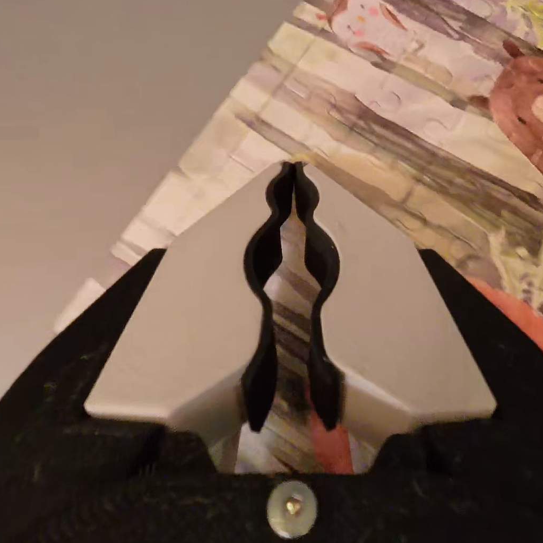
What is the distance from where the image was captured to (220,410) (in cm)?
7.1

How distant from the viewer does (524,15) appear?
0.15 metres

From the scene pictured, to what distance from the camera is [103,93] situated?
0.15 metres

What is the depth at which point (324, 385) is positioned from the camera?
0.08 meters

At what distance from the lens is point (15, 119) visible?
0.15 metres

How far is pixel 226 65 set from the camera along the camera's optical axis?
0.15 meters

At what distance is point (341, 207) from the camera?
0.359ft

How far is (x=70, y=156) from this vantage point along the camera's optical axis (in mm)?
152

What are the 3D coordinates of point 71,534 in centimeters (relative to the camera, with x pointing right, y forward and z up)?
(-2.2, 5.4, -2.9)

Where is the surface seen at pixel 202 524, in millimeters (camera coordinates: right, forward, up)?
(-8, 54, -28)

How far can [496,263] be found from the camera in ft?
0.48
